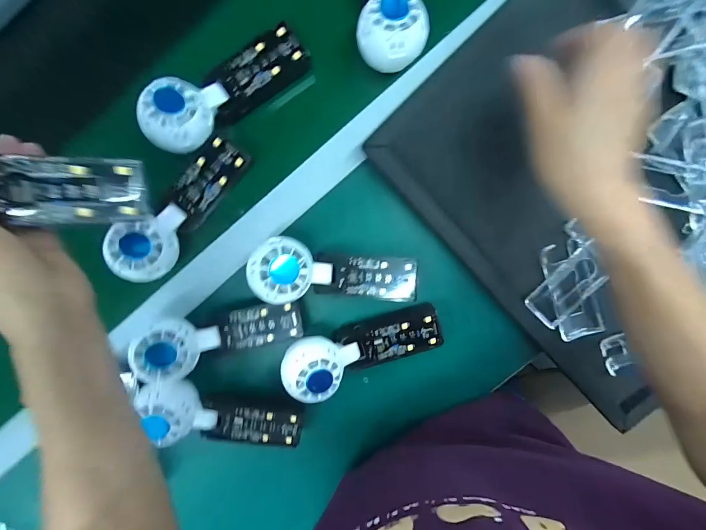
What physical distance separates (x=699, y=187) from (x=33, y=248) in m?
0.56

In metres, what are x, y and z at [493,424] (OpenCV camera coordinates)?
(0.128, 0.144, 0.307)

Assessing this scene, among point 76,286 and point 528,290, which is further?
point 528,290

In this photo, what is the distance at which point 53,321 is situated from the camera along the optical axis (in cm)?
21.0

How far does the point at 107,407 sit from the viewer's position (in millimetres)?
231

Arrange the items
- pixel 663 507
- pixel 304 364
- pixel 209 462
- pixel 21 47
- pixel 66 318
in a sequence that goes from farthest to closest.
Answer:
pixel 21 47 > pixel 209 462 > pixel 304 364 > pixel 66 318 > pixel 663 507

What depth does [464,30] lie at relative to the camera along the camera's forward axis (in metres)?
0.34

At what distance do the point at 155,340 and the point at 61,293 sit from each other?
0.389ft

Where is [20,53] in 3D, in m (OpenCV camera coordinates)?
(-0.542, -0.346, 0.552)

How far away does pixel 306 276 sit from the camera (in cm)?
32.6

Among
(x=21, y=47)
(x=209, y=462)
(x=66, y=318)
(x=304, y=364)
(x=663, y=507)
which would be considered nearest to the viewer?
(x=663, y=507)

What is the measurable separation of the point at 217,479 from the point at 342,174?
0.36m

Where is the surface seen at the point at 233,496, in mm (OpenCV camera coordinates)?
(-132, 255, 374)

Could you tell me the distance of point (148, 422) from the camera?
325 millimetres

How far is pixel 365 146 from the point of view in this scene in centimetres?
33.4

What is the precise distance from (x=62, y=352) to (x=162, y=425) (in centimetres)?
15.9

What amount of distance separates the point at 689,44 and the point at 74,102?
0.92m

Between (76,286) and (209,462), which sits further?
(209,462)

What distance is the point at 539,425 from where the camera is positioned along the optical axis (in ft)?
1.06

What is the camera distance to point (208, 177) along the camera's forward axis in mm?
341

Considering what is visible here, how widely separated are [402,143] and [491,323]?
226mm

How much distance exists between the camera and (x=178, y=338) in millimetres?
330

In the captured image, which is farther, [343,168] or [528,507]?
[343,168]
